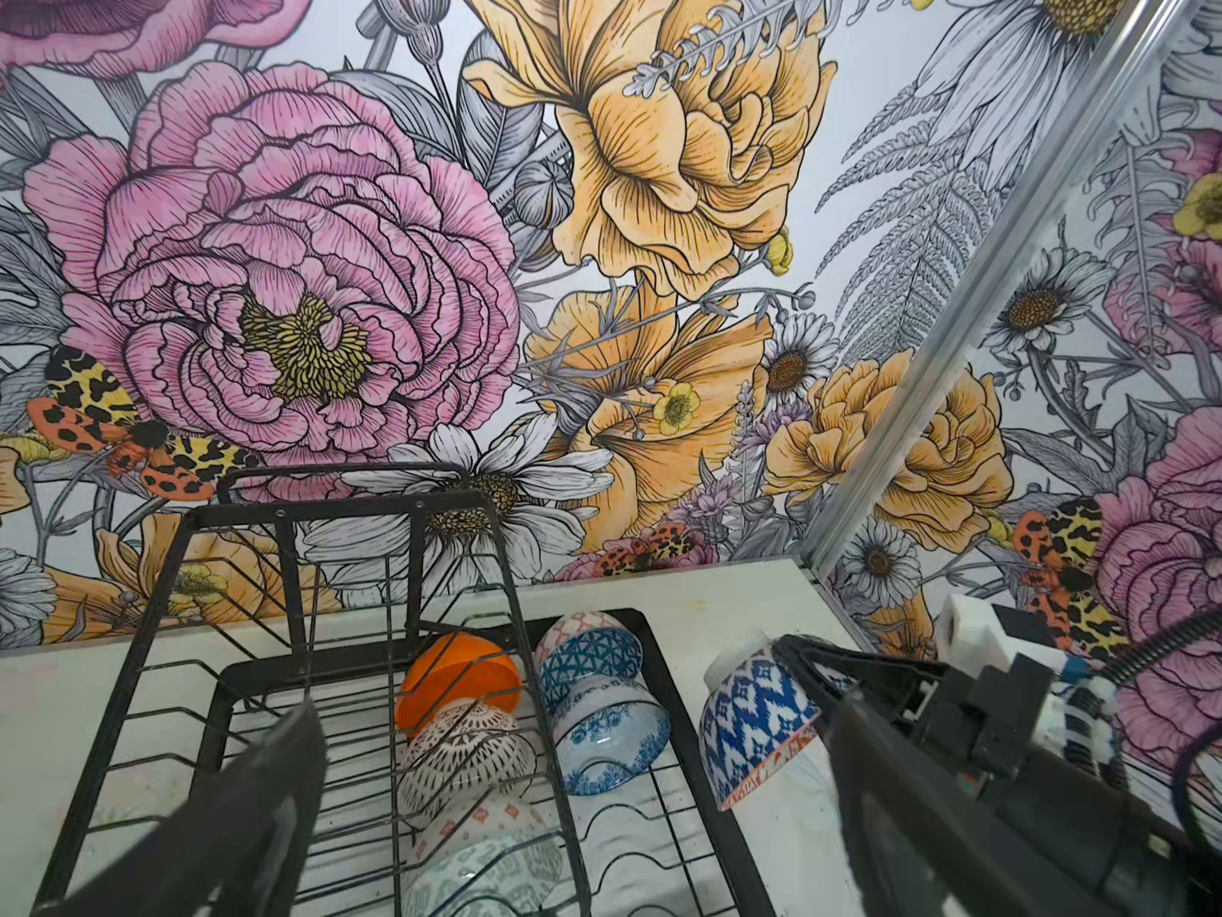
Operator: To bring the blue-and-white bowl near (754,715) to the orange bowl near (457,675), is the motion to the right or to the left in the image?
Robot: Left.
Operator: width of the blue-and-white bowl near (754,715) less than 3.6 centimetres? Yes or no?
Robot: No.
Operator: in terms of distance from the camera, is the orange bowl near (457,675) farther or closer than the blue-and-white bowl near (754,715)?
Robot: Farther.
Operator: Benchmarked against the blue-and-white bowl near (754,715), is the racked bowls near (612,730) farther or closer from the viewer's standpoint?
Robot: Farther.
